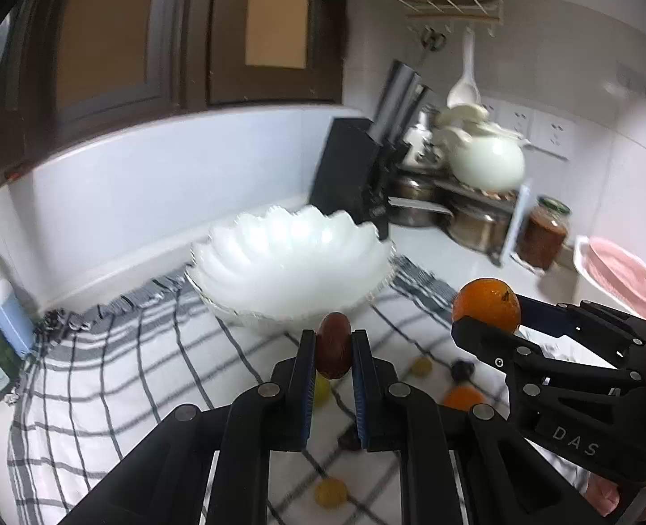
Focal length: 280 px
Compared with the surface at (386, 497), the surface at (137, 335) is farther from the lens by 14 centimeters.
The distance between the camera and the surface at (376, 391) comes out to 7 centimeters.
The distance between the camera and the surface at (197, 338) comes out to 31 centimeters.
